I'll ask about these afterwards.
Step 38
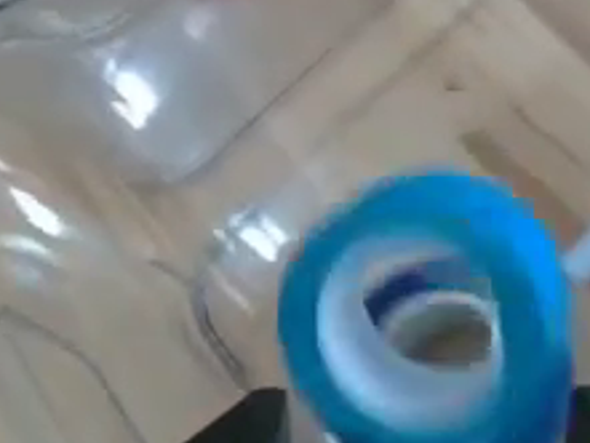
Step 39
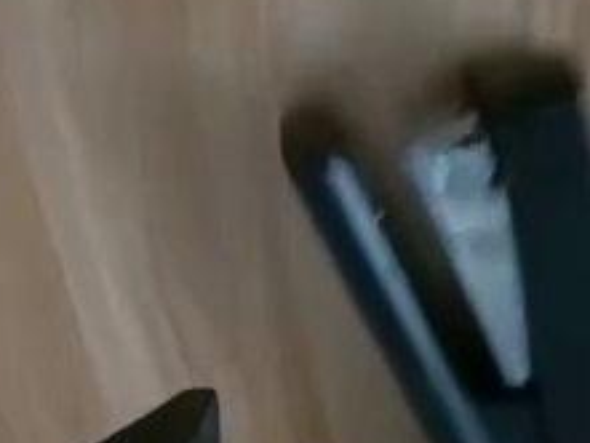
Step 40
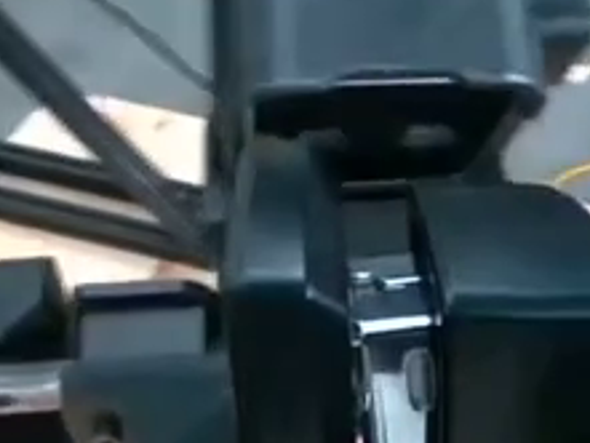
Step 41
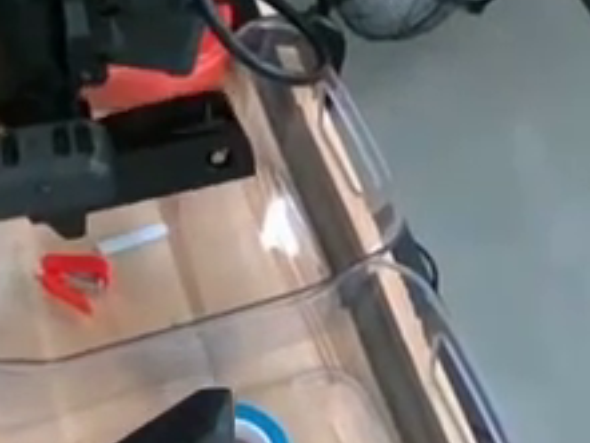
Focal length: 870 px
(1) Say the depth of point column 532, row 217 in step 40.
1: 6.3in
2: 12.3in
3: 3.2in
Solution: 3: 3.2in
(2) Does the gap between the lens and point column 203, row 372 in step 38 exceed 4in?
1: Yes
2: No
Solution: 1: Yes
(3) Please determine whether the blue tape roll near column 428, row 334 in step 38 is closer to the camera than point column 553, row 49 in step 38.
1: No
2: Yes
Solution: 2: Yes
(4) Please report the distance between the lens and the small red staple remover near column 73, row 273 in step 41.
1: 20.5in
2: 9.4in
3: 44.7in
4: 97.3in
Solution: 1: 20.5in
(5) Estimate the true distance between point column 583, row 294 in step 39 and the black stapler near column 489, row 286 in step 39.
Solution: 0.7in
